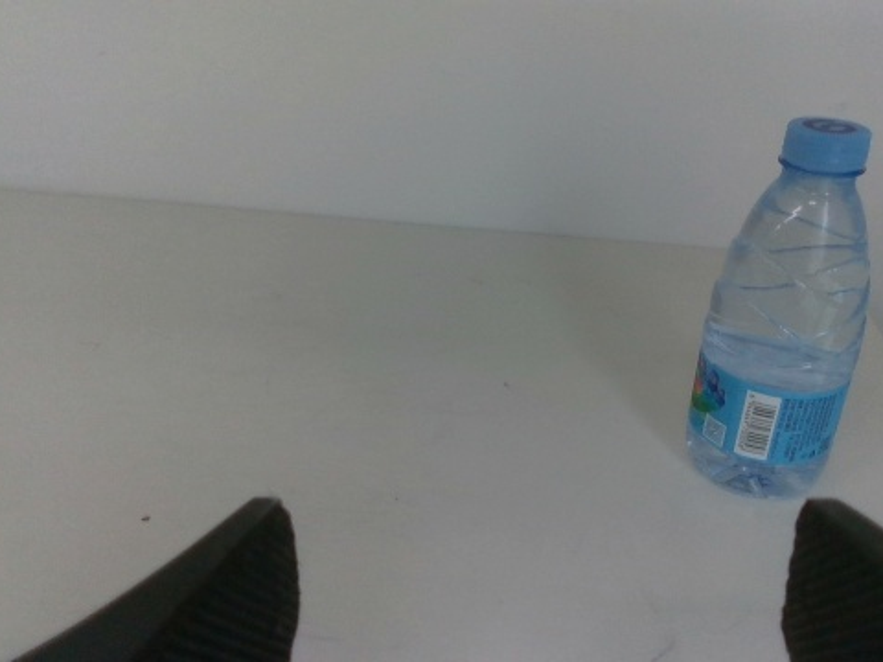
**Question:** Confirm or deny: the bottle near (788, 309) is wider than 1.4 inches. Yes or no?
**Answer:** Yes.

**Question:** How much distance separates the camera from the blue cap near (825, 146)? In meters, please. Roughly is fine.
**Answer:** ~0.32 meters.

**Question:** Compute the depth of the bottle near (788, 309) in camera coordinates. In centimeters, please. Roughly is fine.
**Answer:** ~35 centimeters.

